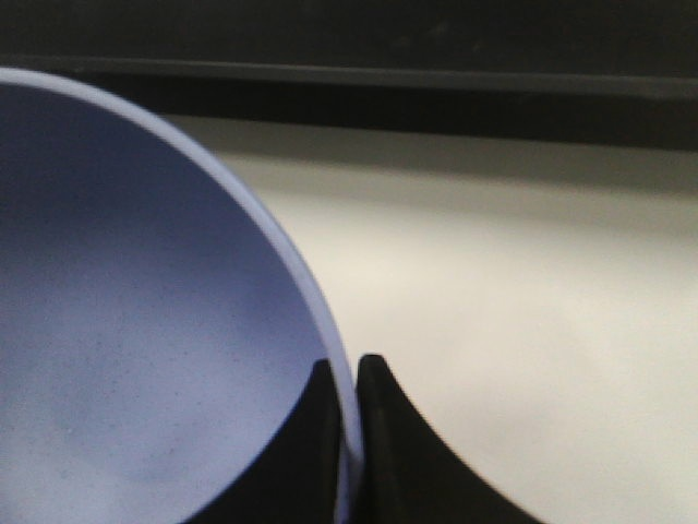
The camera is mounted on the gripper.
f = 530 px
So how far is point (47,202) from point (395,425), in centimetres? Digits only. 11.4
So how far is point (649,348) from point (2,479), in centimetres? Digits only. 31.4
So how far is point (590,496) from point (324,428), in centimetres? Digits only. 32.4
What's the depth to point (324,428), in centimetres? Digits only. 8.4
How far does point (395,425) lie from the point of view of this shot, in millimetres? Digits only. 84
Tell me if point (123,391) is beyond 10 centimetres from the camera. yes
